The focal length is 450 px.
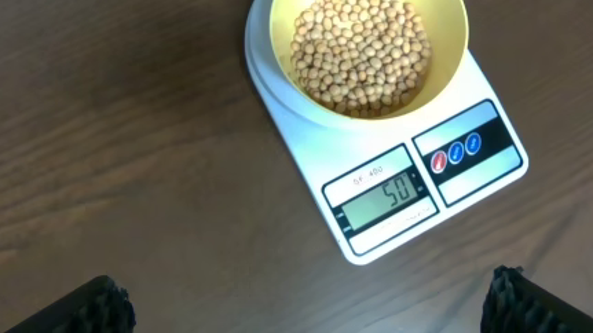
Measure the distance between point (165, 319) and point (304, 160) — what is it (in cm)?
14.6

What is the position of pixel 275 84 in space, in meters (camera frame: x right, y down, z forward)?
(-0.014, -0.055, 0.298)

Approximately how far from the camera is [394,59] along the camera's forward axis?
0.29m

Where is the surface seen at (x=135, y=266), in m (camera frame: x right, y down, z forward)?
(-0.113, 0.070, 0.320)

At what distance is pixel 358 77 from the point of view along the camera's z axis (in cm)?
29.0

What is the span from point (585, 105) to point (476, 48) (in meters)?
0.10

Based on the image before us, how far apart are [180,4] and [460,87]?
0.736ft

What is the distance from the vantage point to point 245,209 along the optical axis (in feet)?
1.07

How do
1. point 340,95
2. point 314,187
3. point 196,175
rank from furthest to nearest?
point 196,175, point 314,187, point 340,95

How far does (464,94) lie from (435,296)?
14.7 cm

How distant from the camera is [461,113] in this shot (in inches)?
12.46

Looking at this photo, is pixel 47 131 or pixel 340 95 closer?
pixel 340 95

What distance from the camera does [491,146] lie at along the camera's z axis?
31.7 cm

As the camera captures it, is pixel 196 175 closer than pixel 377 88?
No

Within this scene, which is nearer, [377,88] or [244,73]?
[377,88]

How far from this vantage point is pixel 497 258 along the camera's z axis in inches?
12.79

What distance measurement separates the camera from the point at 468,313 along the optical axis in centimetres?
31.9

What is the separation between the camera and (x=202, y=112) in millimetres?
338

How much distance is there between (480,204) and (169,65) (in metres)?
0.26

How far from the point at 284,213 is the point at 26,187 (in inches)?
7.36

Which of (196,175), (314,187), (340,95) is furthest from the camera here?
(196,175)

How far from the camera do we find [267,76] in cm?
29.9

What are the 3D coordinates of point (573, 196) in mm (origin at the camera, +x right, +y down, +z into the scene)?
(210, 22, 332)
